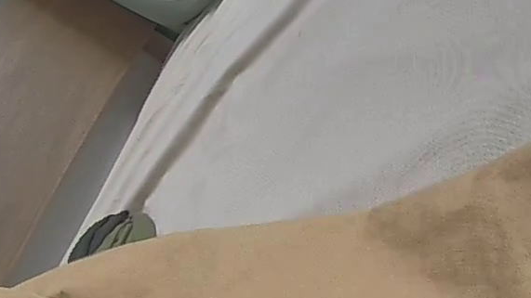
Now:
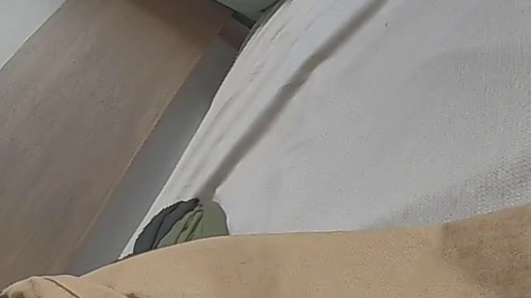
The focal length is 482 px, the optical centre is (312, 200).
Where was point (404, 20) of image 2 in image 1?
[316, 29]
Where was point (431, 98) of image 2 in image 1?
[338, 101]
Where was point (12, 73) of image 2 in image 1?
out of view
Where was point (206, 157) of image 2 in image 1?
[134, 170]
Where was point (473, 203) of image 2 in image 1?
[372, 193]
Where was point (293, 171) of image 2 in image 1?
[216, 177]
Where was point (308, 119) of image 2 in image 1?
[229, 127]
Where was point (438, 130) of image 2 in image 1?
[343, 129]
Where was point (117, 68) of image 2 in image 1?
[43, 85]
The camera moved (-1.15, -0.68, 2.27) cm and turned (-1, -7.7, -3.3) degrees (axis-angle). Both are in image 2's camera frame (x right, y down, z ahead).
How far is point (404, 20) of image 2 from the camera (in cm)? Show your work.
Match in image 1: (316, 29)
Lens distortion: too large to triangulate
Depth ≈ 43.9 cm
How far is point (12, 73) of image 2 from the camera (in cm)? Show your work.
Match in image 1: out of view, so can't triangulate
Depth ≈ 100.4 cm
